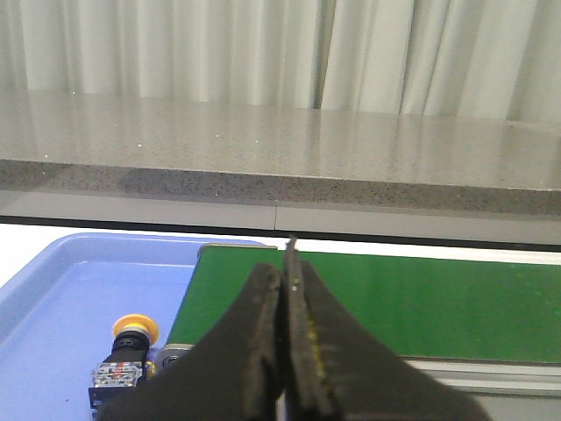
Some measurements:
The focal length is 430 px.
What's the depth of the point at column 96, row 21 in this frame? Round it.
105 cm
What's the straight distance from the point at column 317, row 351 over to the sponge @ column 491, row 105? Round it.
I can't find the sponge in this picture.
